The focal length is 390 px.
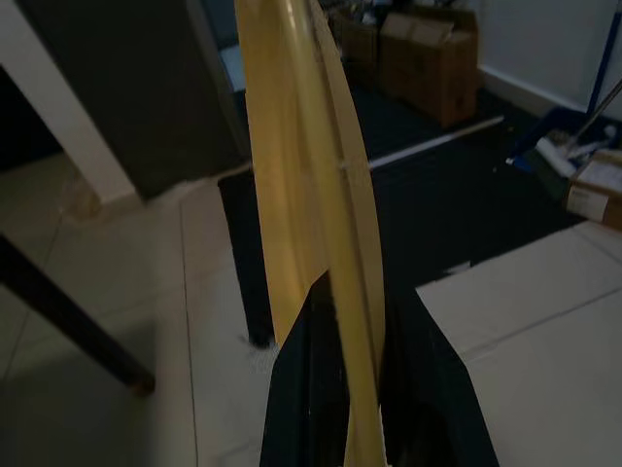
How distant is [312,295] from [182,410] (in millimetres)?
942

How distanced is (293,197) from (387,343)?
4.23 inches

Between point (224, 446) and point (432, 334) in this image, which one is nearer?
point (432, 334)

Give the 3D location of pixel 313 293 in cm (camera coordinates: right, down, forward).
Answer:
(0.0, 1.3, 8.0)

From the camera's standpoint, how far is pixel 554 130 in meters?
1.260

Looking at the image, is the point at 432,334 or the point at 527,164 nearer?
the point at 432,334

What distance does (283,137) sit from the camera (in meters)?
0.166

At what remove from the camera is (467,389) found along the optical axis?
6.7cm

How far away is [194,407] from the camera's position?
0.885m

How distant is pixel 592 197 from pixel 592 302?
0.287 meters

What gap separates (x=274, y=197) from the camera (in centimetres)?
18.2

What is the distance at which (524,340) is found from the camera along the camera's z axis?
2.742 ft

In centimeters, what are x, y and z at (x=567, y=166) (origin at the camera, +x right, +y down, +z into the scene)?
(69.6, -16.6, 107.2)

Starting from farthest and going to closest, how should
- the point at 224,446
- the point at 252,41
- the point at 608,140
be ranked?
the point at 608,140 > the point at 224,446 > the point at 252,41

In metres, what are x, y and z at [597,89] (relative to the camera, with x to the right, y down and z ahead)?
(0.846, -0.411, 1.169)

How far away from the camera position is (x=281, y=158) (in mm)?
172

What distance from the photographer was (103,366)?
847mm

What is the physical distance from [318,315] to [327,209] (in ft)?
0.076

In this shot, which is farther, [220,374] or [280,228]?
[220,374]

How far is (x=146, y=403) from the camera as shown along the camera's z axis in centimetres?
91.8

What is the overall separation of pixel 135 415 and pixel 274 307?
89.8 centimetres

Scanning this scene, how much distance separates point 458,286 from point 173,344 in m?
0.733

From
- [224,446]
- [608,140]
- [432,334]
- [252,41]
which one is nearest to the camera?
[432,334]
